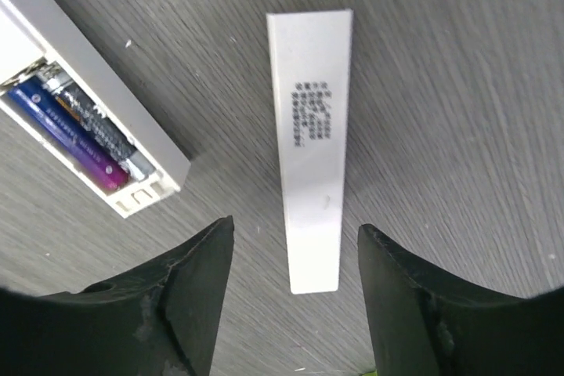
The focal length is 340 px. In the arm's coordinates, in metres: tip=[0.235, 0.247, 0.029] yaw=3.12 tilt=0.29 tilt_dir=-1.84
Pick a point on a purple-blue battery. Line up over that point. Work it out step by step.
Purple-blue battery: pixel (28, 93)
Going straight down, the gripper lands at: (292, 205)
Offset right in the image ≈ -0.083 m
Offset up in the image ≈ 0.063 m
Image right, in the arm's axes = (cos(yaw), sin(yaw)) = (cos(3.12), sin(3.12)) = (-1.000, 0.022)
Image up, in the arm's axes = (-sin(yaw), cos(yaw)) = (-0.022, -1.000)
Move = offset right · image right + offset up · image up = -0.083 · (-1.000, 0.022) + 0.063 · (-0.022, -1.000) = (0.082, -0.065) m
Target = tip + move = (0.235, 0.247) + (0.082, -0.065) = (0.317, 0.182) m
Length of the move = √(0.082² + (-0.065)²) = 0.105 m
Lined up before moving (within 0.02 m)? 0.105 ≥ 0.02, so no
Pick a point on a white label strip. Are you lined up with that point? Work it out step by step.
White label strip: pixel (309, 35)
Going straight down, the gripper lands at: (292, 205)
Offset right in the image ≈ 0.006 m
Offset up in the image ≈ 0.076 m
Image right, in the arm's axes = (cos(yaw), sin(yaw)) = (cos(3.12), sin(3.12)) = (-1.000, 0.022)
Image up, in the arm's axes = (-sin(yaw), cos(yaw)) = (-0.022, -1.000)
Move = offset right · image right + offset up · image up = 0.006 · (-1.000, 0.022) + 0.076 · (-0.022, -1.000) = (-0.008, -0.076) m
Target = tip + move = (0.235, 0.247) + (-0.008, -0.076) = (0.227, 0.171) m
Length of the move = √((-0.008)² + (-0.076)²) = 0.076 m
Lined up (within 0.02 m)? 0.076 ≥ 0.02, so no
